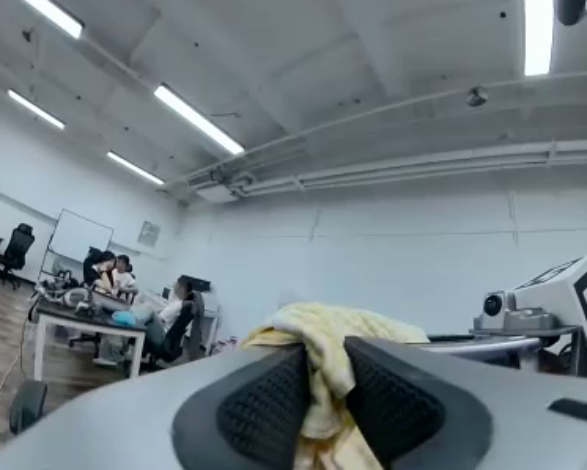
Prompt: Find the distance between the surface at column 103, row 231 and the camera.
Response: Somewhere near 174.0 inches.

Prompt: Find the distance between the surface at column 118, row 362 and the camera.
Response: Somewhere near 88.1 inches.

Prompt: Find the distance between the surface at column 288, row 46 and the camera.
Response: Somewhere near 87.6 inches.

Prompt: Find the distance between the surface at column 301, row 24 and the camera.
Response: Somewhere near 77.0 inches.

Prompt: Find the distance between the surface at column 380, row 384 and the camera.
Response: Somewhere near 3.0 inches.

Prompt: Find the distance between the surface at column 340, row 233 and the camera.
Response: Somewhere near 119.7 inches.

